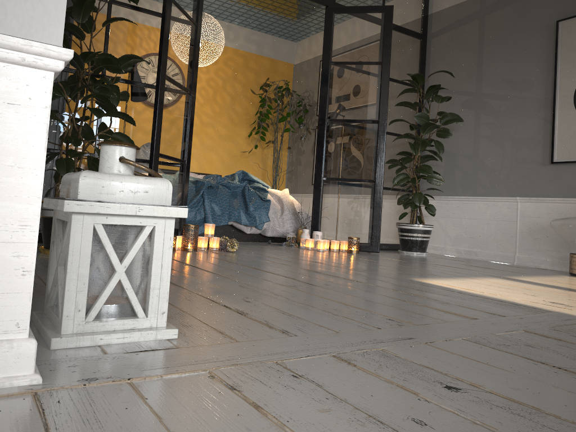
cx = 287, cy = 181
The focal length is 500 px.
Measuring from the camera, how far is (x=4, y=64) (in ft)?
2.83

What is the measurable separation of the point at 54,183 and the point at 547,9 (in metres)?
4.30

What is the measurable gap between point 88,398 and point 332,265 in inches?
98.9

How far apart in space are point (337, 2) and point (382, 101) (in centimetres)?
111

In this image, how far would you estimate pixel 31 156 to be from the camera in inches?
34.8

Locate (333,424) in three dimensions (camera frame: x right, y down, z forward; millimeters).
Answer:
(71, 380, 780)

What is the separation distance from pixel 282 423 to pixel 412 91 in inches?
180

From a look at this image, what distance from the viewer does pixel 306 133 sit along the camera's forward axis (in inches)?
289

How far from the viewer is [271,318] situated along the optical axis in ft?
5.01

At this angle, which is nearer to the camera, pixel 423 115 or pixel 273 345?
pixel 273 345

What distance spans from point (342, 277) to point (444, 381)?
162 centimetres

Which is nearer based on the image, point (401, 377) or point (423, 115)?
point (401, 377)

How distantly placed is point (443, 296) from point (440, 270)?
1225 mm

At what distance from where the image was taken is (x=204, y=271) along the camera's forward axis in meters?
2.51

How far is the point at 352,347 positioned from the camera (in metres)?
1.25

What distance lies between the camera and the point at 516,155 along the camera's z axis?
4512 mm

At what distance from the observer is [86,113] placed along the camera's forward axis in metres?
3.58

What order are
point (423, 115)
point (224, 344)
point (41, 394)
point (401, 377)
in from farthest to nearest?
point (423, 115)
point (224, 344)
point (401, 377)
point (41, 394)

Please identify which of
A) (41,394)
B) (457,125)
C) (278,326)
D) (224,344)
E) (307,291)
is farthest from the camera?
(457,125)

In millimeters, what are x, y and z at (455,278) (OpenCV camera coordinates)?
(1000, 578, 2973)

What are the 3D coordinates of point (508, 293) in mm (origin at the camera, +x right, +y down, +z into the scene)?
(1084, 551, 2451)

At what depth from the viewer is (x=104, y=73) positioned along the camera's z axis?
11.9 feet

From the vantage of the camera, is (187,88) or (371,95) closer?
(187,88)
